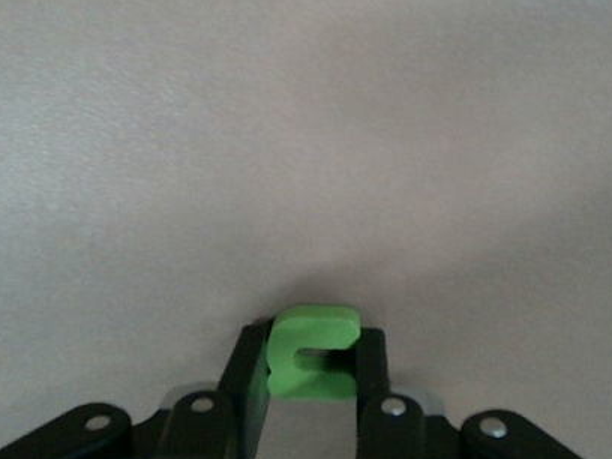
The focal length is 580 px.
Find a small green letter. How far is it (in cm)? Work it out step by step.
Location: (312, 347)
Edge pixels: (312, 305), (312, 399)
Apparent size = 399 − 305 = 94 px
True size ≈ 2.4 cm
Depth = focal length × true size ÷ apparent size = 580 × 2.4 ÷ 94 = 14.8 cm
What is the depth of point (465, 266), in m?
0.153
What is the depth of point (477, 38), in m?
0.145
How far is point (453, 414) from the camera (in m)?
0.158
